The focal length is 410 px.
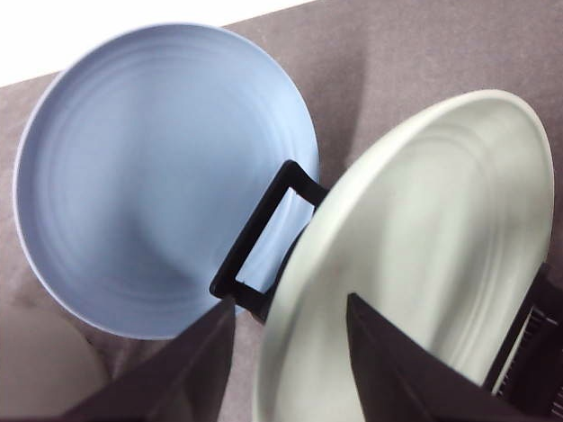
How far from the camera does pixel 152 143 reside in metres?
0.258

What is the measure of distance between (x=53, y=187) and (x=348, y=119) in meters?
0.235

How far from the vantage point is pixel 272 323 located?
0.374 feet

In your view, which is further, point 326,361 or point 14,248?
point 14,248

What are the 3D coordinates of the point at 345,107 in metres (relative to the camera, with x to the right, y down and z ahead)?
(0.057, -0.092, 0.363)

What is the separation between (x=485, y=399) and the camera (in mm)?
71

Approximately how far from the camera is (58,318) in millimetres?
373

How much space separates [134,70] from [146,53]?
0.47 inches

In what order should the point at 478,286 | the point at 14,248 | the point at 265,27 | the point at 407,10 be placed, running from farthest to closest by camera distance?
the point at 14,248
the point at 265,27
the point at 407,10
the point at 478,286

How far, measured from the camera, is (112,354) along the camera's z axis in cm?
37.0

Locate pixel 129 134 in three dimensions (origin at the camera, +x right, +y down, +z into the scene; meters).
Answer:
(-0.092, -0.046, 0.248)

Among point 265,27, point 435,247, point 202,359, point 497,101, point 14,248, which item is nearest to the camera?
point 202,359

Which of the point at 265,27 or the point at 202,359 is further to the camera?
the point at 265,27

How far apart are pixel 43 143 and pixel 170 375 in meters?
0.180

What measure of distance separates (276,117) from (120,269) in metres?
0.145

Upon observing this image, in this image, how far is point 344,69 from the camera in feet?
1.243

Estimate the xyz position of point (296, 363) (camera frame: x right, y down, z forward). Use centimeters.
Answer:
(0.5, 4.9, 13.1)

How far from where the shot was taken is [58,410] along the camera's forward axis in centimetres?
28.2

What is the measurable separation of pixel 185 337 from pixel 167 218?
189 millimetres

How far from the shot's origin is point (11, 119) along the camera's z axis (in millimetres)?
598

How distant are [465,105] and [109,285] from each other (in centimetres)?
21.9

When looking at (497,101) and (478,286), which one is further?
(478,286)

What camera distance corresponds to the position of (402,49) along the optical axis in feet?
1.181
